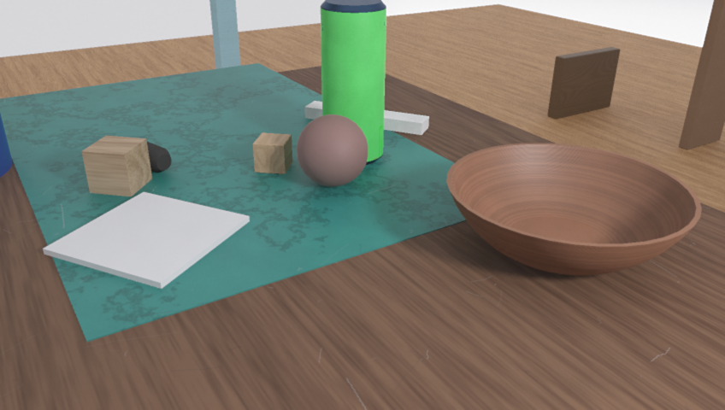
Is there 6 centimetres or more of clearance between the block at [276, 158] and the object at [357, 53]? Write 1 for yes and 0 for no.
0
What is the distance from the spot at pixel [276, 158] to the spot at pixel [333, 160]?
7 centimetres
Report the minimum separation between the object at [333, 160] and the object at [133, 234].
6 centimetres
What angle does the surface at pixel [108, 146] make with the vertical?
90 degrees
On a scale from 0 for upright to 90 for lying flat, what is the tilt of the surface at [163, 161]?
0 degrees
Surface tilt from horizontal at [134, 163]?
90 degrees
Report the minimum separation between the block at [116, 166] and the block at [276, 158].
8 centimetres
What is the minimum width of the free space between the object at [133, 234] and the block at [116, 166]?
1 centimetre
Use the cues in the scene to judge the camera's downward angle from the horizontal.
26 degrees
